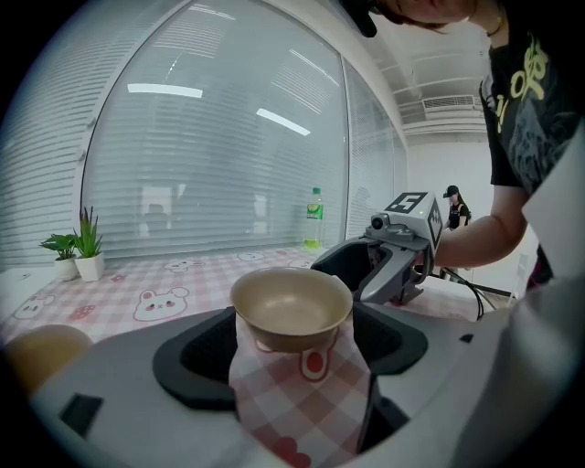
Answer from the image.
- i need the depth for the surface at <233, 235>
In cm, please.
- 43 cm
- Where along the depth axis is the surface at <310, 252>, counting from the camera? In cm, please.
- 49 cm
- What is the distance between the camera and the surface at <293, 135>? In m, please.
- 0.50 m
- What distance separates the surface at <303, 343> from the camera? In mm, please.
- 86 mm
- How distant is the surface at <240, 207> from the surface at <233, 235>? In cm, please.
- 9 cm
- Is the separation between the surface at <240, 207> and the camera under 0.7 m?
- Yes
